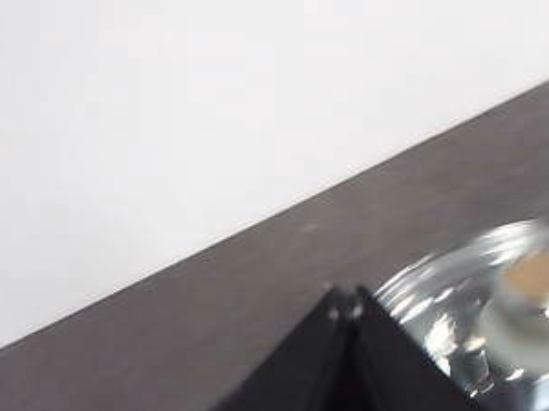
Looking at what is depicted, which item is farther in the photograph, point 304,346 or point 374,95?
point 374,95

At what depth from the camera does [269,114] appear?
0.82 meters

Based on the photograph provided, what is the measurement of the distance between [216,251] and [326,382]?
2.417ft

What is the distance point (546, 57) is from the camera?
93.0cm

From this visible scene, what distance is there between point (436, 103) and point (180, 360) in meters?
0.40

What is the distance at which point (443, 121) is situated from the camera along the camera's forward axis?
906 millimetres

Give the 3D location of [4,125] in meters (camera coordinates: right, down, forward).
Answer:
(-0.225, -0.069, 0.719)

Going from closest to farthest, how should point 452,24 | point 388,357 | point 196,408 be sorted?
point 388,357
point 196,408
point 452,24

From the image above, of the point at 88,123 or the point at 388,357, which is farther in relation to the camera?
the point at 88,123

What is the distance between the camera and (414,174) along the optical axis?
859 millimetres

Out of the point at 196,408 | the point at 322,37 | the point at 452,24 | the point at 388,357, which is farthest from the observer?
the point at 452,24

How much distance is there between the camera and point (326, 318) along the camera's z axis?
0.388 feet

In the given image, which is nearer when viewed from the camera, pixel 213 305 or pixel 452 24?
pixel 213 305

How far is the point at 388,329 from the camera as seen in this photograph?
0.374 ft

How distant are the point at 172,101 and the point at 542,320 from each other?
49.0 centimetres

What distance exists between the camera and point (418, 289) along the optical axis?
1.564 feet

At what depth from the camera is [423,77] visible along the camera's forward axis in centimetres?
87.5

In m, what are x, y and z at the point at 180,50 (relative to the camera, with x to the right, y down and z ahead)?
(-0.085, -0.141, 0.754)

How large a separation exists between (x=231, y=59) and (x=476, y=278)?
38.3cm

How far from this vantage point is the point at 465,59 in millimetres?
886

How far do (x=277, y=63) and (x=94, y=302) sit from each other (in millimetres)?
292

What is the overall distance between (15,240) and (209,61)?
0.769 ft

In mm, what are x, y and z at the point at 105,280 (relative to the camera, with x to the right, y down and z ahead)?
(-160, 71, 819)
